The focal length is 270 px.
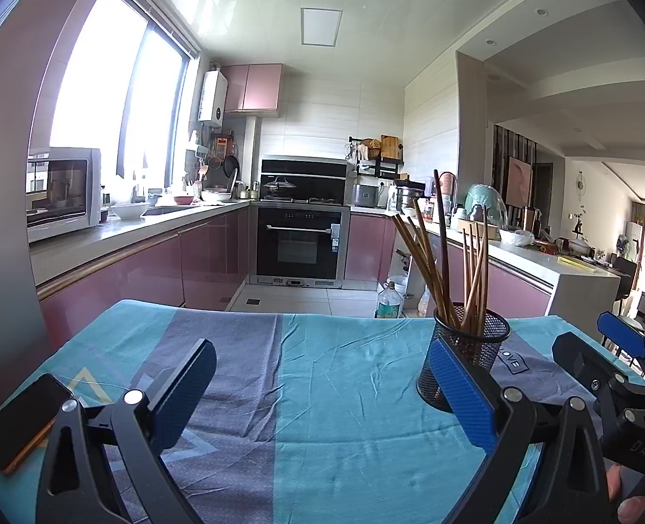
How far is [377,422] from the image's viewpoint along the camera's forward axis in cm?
22.6

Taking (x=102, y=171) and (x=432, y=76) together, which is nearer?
(x=102, y=171)

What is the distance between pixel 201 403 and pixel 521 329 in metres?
0.543

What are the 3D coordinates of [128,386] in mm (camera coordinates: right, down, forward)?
(-212, 136, 210)

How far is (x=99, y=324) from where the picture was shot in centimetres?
29.6

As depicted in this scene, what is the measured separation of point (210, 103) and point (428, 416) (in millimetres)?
2633

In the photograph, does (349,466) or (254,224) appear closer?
(349,466)

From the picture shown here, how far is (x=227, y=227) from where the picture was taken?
1734 millimetres

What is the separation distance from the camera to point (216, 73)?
74.19 inches

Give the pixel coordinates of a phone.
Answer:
(20, 422)

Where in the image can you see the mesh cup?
(468, 355)

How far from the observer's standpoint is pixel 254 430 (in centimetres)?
20.1

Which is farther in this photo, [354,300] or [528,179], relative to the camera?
[528,179]

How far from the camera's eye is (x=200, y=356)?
0.092 metres

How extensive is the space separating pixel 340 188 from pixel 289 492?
274.2cm

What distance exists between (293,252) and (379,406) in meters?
2.232

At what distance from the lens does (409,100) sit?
246.9 cm

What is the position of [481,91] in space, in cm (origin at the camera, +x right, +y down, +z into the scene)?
(124.1, -133.6, 148.6)

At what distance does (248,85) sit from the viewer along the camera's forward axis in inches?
87.74
